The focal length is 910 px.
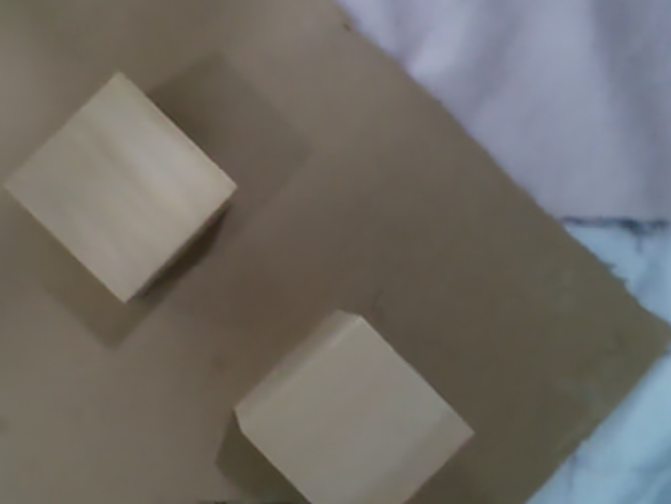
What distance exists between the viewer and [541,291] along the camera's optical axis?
40.5cm

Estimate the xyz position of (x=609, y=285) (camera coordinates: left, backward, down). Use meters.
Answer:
(-0.118, -0.411, 0.015)

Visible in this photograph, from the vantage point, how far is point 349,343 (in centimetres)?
32.8

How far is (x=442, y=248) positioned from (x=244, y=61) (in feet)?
0.383

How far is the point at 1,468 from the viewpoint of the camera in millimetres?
367

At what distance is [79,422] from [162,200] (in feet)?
0.369

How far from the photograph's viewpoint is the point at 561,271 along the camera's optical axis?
0.407 meters

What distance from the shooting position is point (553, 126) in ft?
1.349

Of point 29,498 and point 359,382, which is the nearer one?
point 359,382

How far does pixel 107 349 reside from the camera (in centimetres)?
37.4

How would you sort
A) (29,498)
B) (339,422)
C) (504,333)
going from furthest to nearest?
(504,333)
(29,498)
(339,422)

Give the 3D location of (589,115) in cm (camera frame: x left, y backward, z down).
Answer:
(-11.0, -41.3, -5.9)

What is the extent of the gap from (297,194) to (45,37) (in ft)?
0.412

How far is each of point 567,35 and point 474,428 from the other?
6.90 inches

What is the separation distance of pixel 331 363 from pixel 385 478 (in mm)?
45

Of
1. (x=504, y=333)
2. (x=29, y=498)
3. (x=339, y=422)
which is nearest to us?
(x=339, y=422)

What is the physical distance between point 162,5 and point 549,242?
19.5 centimetres

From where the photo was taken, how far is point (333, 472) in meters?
0.325

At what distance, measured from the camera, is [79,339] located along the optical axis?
0.372 meters

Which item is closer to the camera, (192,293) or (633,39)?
(192,293)

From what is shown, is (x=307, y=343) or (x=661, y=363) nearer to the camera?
(x=307, y=343)

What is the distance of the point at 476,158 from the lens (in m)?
0.403

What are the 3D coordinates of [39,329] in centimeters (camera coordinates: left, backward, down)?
(12.4, -37.0, 3.2)
